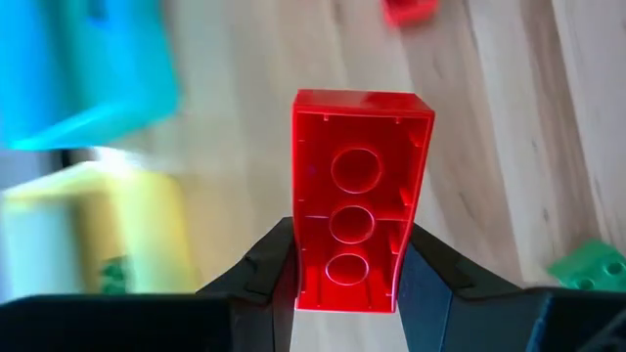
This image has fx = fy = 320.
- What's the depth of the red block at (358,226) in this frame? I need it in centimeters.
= 8.4
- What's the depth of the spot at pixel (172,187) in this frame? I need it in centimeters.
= 26.5
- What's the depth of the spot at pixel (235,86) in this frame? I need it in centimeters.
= 25.7
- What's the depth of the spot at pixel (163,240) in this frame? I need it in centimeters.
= 23.7
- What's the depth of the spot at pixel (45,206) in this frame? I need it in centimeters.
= 26.8
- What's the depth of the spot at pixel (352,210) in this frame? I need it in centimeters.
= 8.2
